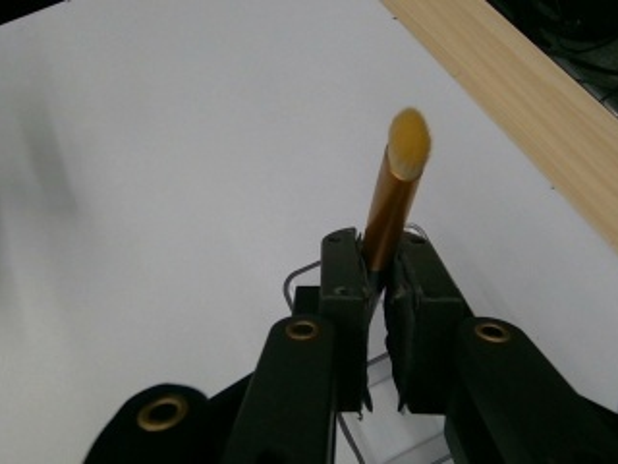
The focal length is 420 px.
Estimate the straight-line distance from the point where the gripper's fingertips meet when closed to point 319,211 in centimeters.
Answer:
18.5

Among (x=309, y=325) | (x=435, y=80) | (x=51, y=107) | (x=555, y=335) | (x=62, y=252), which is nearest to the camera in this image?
(x=309, y=325)

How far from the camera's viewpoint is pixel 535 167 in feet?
0.967

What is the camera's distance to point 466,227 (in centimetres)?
28.1

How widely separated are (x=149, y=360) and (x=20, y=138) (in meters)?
0.227

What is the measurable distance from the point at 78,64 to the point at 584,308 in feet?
1.463

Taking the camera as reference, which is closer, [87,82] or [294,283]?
[294,283]

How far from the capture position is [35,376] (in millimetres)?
270

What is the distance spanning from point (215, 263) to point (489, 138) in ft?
0.720

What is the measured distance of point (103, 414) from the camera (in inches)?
10.04

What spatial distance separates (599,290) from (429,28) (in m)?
0.275

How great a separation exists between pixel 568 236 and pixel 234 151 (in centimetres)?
24.6

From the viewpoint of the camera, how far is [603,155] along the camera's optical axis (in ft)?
1.046

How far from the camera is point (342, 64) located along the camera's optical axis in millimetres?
351

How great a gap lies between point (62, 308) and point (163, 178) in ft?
0.367

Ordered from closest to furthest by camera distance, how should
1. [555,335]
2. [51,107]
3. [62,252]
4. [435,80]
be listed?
[555,335] < [62,252] < [435,80] < [51,107]

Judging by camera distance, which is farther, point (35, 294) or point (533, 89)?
point (533, 89)

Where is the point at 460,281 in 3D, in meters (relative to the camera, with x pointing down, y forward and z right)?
(0.032, 0.265, 0.098)

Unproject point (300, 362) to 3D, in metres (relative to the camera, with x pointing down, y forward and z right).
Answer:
(0.020, 0.065, -0.001)

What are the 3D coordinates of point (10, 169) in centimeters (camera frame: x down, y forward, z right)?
(-5.0, 34.2, -23.5)

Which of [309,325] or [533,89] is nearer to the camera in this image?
[309,325]

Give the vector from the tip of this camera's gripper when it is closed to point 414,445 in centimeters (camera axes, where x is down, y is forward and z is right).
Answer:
(11.1, 11.6, 4.4)

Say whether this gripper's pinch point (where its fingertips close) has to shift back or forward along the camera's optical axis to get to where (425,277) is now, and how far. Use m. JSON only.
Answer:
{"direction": "back", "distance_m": 0.030}

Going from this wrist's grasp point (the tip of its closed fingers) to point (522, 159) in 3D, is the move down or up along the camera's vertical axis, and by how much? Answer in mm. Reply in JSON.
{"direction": "up", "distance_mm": 59}

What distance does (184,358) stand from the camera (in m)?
0.263

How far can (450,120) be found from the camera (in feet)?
1.039

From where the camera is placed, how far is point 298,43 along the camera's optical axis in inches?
14.44
